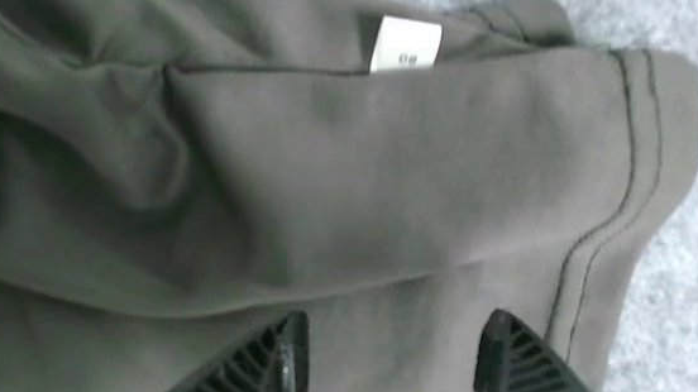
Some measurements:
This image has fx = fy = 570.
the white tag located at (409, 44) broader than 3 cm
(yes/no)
no
